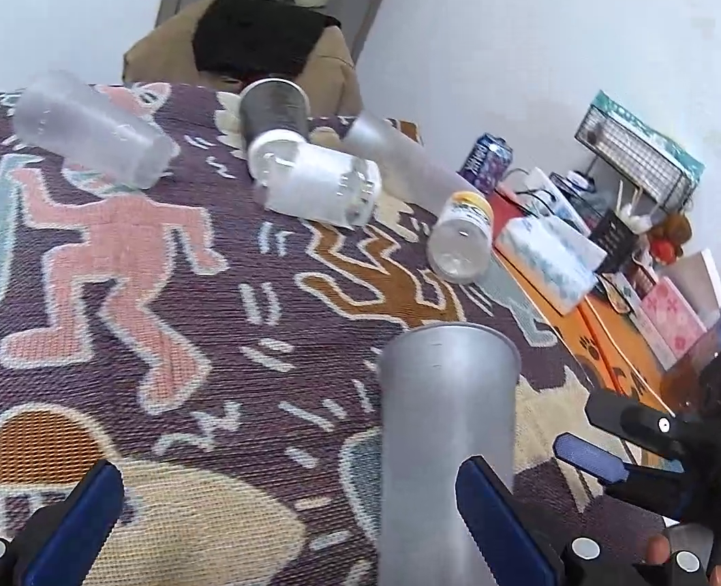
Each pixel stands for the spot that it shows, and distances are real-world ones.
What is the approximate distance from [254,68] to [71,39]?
962mm

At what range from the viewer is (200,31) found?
816 mm

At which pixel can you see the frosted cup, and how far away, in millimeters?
[445, 482], 176 millimeters

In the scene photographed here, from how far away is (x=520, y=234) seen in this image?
535mm

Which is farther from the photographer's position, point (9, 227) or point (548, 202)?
point (548, 202)

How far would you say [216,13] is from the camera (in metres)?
0.809

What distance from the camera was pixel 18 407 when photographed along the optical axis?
15.3cm

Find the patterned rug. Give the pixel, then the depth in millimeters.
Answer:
(152, 386), 199 millimeters

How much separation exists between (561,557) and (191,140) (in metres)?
0.491

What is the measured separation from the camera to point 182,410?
19.9 cm

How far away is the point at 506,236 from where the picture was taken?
545 mm

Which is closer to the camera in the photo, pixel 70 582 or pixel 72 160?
pixel 70 582

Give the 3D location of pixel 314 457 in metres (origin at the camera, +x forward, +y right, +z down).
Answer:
(0.214, -0.023, 0.089)

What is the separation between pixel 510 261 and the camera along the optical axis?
0.556m

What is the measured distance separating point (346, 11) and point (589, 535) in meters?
1.942

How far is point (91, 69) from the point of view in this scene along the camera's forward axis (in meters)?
1.234

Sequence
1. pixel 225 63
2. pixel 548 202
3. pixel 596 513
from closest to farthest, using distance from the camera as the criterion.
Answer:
pixel 596 513, pixel 548 202, pixel 225 63

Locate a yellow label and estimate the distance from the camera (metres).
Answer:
(471, 206), 0.437 metres

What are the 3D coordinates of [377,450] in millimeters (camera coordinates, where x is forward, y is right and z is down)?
(236, 12, 92)

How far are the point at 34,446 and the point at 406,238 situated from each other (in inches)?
15.31
